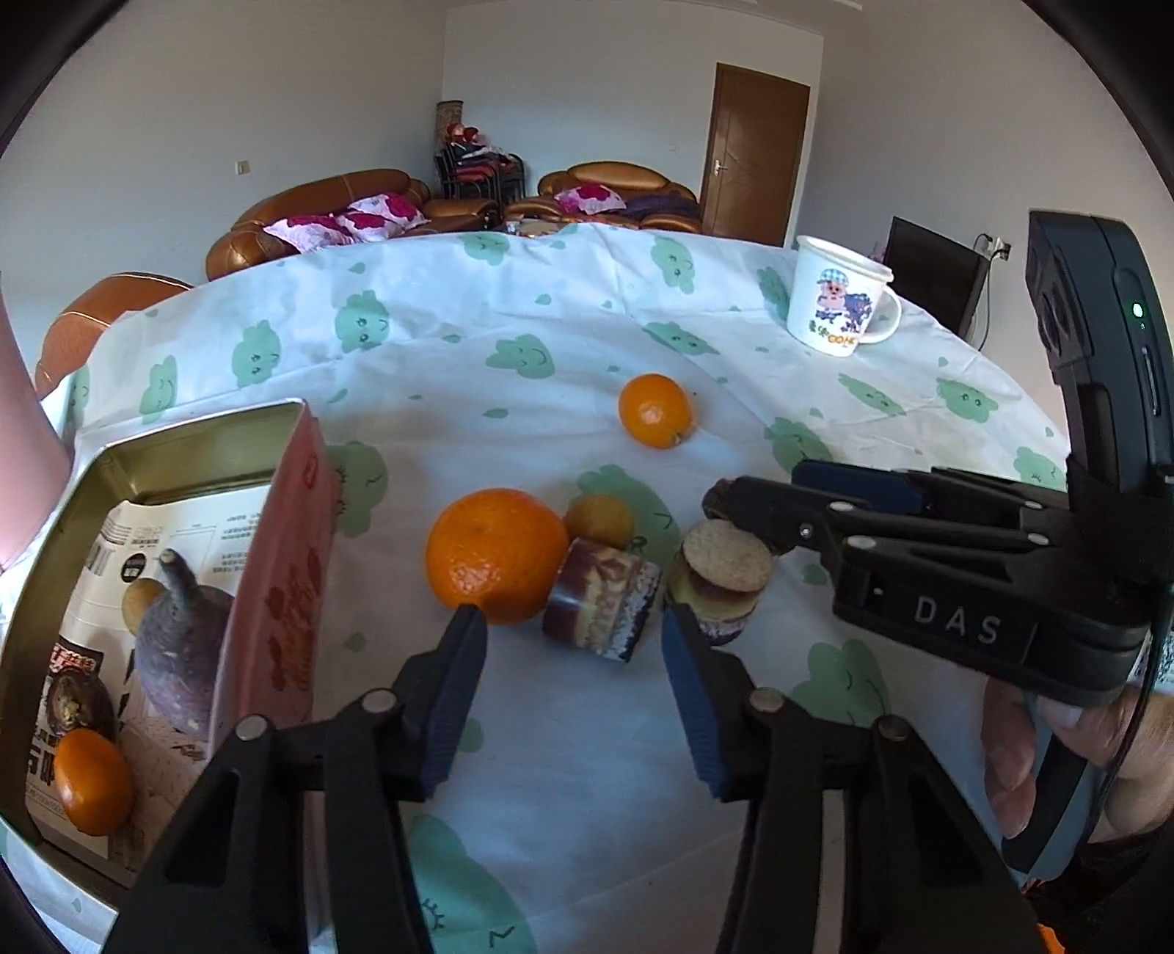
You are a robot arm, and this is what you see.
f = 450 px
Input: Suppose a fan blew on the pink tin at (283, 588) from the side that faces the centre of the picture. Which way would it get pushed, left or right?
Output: Left.
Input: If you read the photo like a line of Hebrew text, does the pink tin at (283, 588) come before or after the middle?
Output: After.
